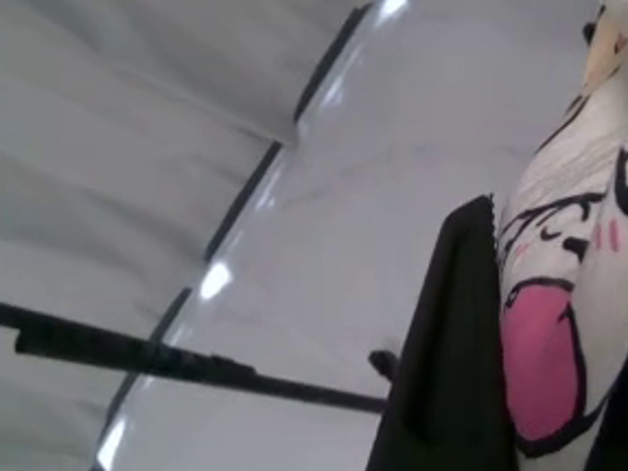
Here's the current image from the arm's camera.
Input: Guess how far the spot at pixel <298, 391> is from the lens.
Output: approximately 93.5 cm
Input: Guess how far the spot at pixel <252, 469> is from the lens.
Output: approximately 148.1 cm
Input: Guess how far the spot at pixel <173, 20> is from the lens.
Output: approximately 151.7 cm
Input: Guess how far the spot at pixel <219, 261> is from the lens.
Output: approximately 176.3 cm
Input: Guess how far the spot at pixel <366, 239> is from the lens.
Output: approximately 148.0 cm
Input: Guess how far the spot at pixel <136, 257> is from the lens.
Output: approximately 168.0 cm
